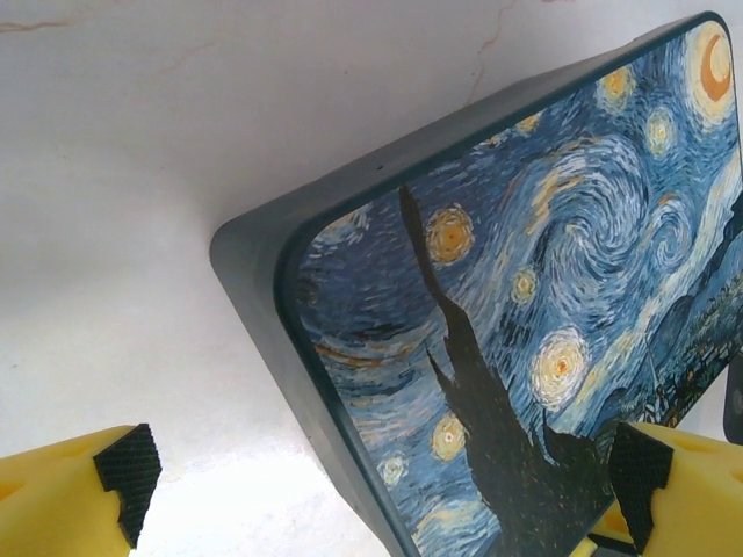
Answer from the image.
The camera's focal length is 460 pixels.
Would you say the thin brownish vein @ (489, 43) is left or right of the gripper?
A: left B: right
B
In this image, is the starry-night painted box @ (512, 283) less than 1 inch from the tips of the fingers?
A: No B: Yes
A
Measured only along the gripper's pointing direction, how far away from the fingertips is the thin brownish vein @ (489, 43)?
A: 13.9 inches B: 5.8 inches C: 9.0 inches
B
How far is the thin brownish vein @ (489, 43) from the tool's pointing line, up or down, in the wrist camera image?
A: up 3.1 inches B: down 3.1 inches
A
